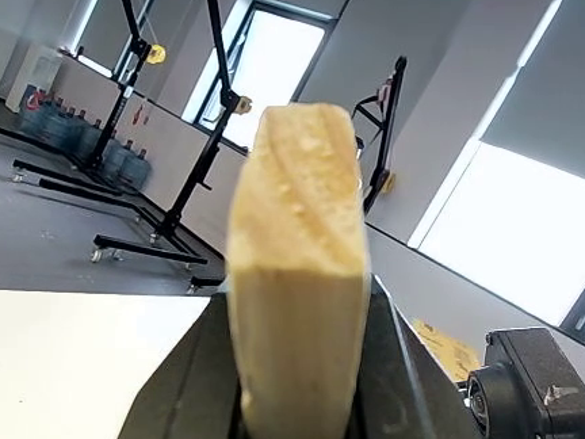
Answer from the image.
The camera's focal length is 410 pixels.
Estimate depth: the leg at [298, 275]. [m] About 0.05 meters.
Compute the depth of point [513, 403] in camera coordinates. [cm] About 16 centimeters.
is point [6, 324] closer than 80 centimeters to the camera Yes.
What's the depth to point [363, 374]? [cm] About 6 centimeters.
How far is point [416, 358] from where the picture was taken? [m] About 0.06 meters.
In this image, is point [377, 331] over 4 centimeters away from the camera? Yes.
